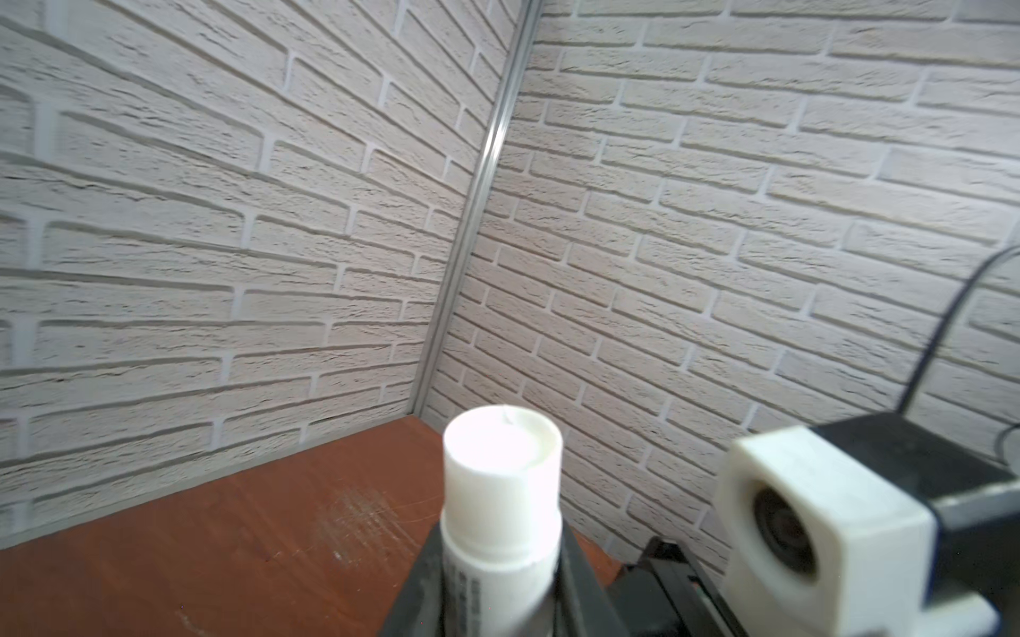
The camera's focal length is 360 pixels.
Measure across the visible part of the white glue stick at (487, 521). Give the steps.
Real span ≈ 2.5 cm
Endpoints: (440, 521), (561, 521)
Span in the image = 561 − 440 = 121 px
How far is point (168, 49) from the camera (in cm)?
34.9
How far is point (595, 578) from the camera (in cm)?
7.2
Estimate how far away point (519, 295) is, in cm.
76.3
